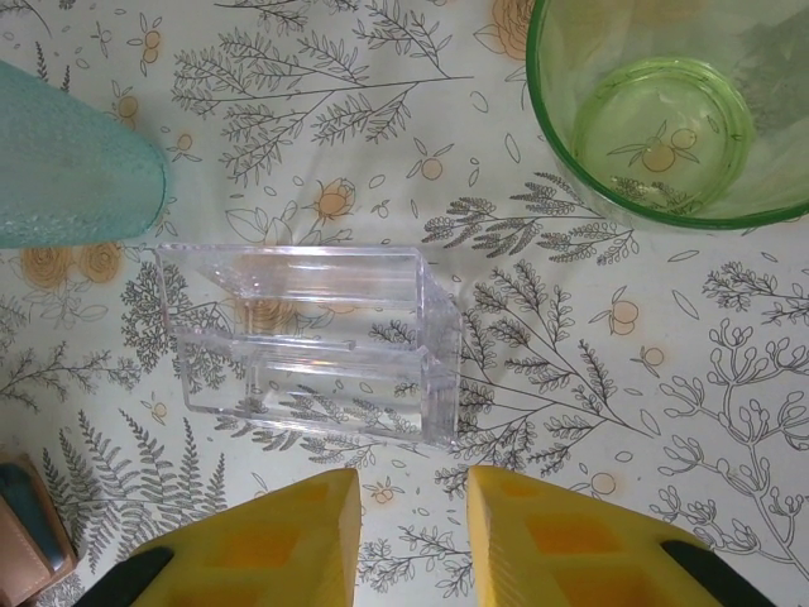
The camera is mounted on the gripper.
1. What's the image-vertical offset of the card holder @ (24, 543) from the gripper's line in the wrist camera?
Down by 0.158 m
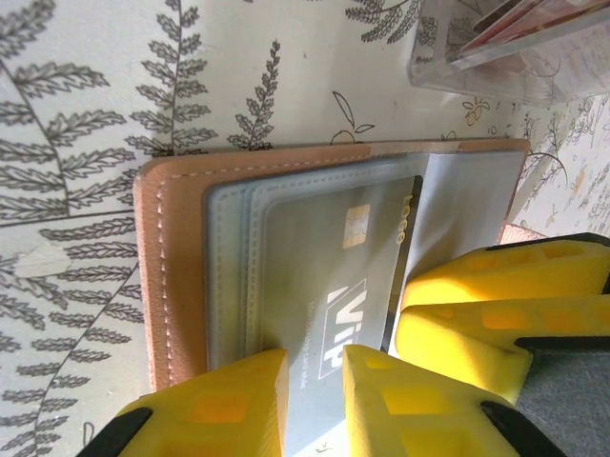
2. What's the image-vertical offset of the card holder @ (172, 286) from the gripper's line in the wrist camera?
Up by 0.031 m
